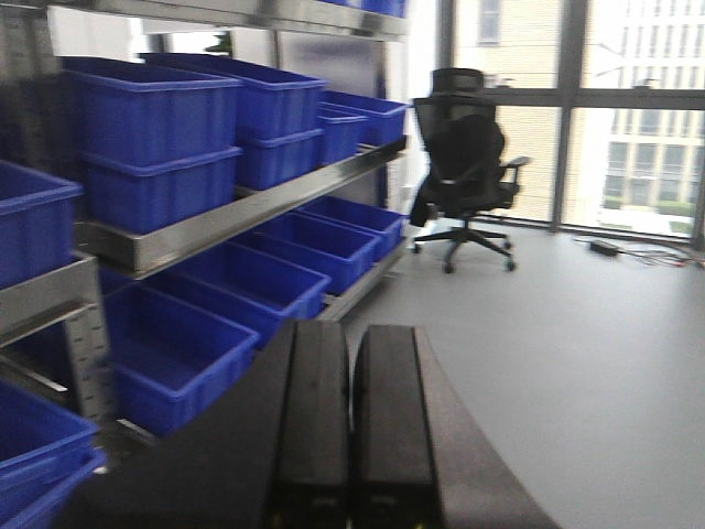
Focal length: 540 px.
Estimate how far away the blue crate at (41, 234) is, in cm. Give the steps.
True size ~ 16.5 cm
Edge pixels: (41, 172), (41, 273)
Size in the image = 273 - 172 = 101 px
Distance = focal length * true size / size in the image = 540 * 16.5 / 101 = 88.2 cm
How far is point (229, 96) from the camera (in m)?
1.31
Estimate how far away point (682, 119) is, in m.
3.25
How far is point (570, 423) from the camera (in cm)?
178.0
